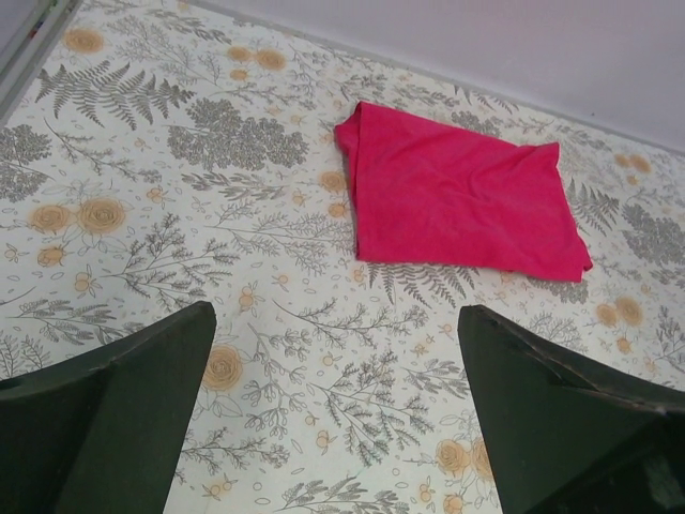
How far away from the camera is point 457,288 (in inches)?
18.12

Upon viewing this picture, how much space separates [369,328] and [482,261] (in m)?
0.158

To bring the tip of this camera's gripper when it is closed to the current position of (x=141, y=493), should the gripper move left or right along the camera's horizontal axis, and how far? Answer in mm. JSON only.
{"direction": "left", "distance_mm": 45}

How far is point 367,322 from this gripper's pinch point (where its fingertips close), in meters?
0.266

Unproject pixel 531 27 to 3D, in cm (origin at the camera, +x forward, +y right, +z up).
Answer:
(58.4, 26.4, 33.4)

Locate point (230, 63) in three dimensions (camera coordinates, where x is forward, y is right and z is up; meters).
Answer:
(0.521, -0.144, 0.251)

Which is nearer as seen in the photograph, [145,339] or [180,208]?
[145,339]

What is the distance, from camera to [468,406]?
1.312 ft

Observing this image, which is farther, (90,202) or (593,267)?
(593,267)

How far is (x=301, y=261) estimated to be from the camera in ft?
1.381

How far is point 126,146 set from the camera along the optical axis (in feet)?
1.394

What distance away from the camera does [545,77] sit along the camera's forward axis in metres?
0.653

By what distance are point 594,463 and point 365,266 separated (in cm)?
37.0

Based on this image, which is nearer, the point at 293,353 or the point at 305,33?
the point at 293,353

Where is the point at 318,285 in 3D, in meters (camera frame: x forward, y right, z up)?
(0.414, -0.026, -0.022)

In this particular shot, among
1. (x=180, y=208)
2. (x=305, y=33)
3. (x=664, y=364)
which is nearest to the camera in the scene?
(x=180, y=208)

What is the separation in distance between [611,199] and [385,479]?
1.730ft

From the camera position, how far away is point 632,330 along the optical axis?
1.658ft

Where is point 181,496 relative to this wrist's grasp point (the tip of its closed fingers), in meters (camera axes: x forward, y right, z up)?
(0.155, -0.117, -0.154)

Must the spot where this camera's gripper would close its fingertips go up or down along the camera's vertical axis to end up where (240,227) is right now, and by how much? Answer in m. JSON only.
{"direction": "up", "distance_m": 0.054}

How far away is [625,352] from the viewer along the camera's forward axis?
487 millimetres

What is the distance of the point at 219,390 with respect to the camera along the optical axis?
0.345 metres

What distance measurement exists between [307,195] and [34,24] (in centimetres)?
38.6

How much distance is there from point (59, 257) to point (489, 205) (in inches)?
17.95

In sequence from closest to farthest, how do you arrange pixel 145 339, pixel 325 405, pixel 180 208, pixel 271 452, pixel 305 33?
pixel 145 339
pixel 271 452
pixel 325 405
pixel 180 208
pixel 305 33

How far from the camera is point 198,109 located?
1.551 feet

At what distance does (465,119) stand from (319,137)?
0.234 meters
